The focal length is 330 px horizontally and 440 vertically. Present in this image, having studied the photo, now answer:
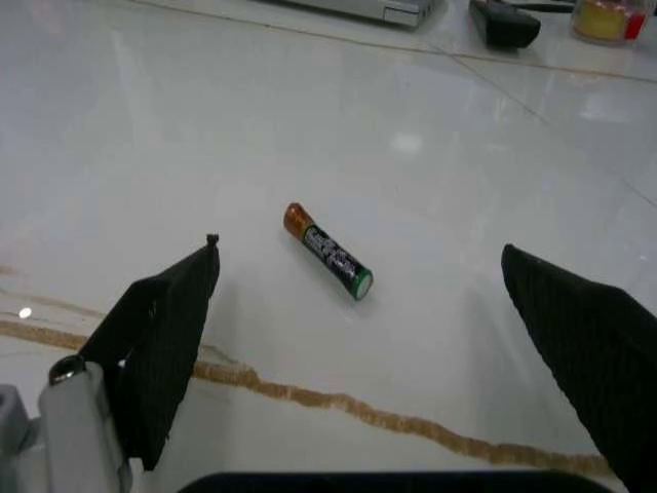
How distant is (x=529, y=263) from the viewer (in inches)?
4.07

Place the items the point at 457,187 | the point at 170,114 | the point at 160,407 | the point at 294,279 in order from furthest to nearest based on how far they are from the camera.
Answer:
the point at 170,114 → the point at 457,187 → the point at 294,279 → the point at 160,407

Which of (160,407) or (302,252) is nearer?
(160,407)

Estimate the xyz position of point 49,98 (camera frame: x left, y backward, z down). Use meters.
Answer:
(0.184, -0.219, -0.075)

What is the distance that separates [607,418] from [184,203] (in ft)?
0.524

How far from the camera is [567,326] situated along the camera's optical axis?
0.089m

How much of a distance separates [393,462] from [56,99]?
263 mm

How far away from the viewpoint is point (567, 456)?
0.091 metres

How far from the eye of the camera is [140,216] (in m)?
0.148

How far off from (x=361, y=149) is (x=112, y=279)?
0.425ft

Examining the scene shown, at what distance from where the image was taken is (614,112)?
0.231 meters

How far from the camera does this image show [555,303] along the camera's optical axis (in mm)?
93

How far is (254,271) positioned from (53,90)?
205 millimetres

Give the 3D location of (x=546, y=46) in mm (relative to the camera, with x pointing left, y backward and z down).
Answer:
(-212, -315, -144)

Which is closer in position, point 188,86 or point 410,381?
point 410,381

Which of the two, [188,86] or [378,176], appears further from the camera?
[188,86]

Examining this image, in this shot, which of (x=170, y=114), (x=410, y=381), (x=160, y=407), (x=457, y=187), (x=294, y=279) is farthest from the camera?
(x=170, y=114)

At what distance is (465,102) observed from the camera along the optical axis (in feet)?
0.763

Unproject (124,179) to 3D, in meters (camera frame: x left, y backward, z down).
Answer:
(0.100, -0.165, -0.026)

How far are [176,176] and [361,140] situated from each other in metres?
0.102

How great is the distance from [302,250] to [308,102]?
0.373ft

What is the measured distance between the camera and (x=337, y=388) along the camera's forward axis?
3.99 inches

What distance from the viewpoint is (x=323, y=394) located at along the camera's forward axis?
0.100 m
